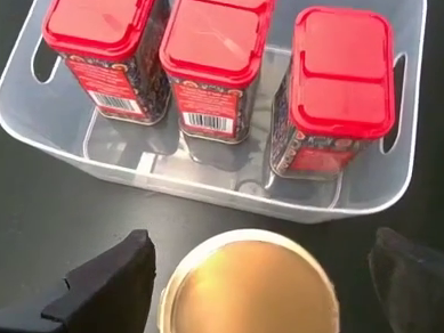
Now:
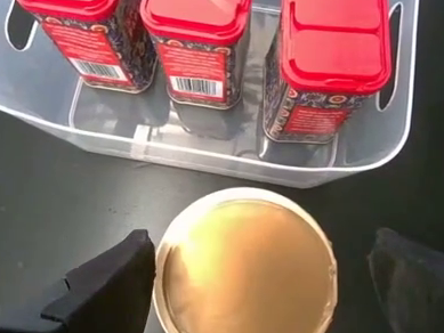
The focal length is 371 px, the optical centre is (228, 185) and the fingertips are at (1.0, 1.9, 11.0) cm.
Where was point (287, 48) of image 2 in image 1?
[296, 94]
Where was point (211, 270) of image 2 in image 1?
[216, 309]
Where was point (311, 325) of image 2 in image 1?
out of view
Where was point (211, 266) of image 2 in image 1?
[216, 305]
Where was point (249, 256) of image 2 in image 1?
[253, 297]
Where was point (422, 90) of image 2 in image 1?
[425, 132]
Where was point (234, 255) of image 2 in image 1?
[239, 295]
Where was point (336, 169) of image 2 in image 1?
[339, 210]
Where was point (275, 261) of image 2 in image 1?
[279, 301]
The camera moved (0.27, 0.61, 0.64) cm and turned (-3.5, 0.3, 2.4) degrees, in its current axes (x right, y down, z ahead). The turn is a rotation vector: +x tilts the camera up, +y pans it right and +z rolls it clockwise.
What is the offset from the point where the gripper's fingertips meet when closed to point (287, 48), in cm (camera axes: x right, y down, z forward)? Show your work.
Same point in image 1: (296, 94)
Lens distortion: small
Without the rotation = (296, 94) rotated by (3.5, -0.3, -2.4) degrees = (291, 67)
Parallax in y = 67 − 48 = 19 px
Pixels from centre = 67 − 185 = -118 px
Depth = (focal length × move down − pixels from centre × move ahead) ÷ parallax = (371 × 0.61 − (-118) × 0.64) ÷ 19 = (226.31 − (-75.52)) ÷ 19 = 301.83 ÷ 19 = 15.9 cm
Right of the camera = (x − centre x) × depth ÷ focal length = (287 − 228) × 15.9 ÷ 371 = 2.5 cm
Down from the camera = (y − centre y) × depth ÷ focal length = (48 − 185) × 15.9 ÷ 371 = -5.9 cm
From the fingertips = (right, down, depth) − fingertips = (2.5, -5.9, 15.9) − (1.0, 1.9, 11.0) = (1.5, -7.8, 4.9) cm
Between the fingers? no
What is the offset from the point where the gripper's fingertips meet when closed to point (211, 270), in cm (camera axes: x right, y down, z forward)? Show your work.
Same point in image 1: (216, 309)
Lens distortion: small
Without the rotation = (216, 309) rotated by (3.5, -0.3, -2.4) degrees = (219, 285)
Parallax in y = 285 − 270 = 15 px
Pixels from centre = 285 − 185 = 100 px
Depth = (focal length × move down − pixels from centre × move ahead) ÷ parallax = (371 × 0.61 − 100 × 0.64) ÷ 15 = (226.31 − 64) ÷ 15 = 162.31 ÷ 15 = 10.8 cm
Right of the camera = (x − centre x) × depth ÷ focal length = (211 − 228) × 10.8 ÷ 371 = -0.5 cm
Down from the camera = (y − centre y) × depth ÷ focal length = (270 − 185) × 10.8 ÷ 371 = 2.5 cm
From the fingertips = (right, down, depth) − fingertips = (-0.5, 2.5, 10.8) − (1.0, 1.9, 11.0) = (-1.5, 0.6, -0.2) cm
Between the fingers? yes
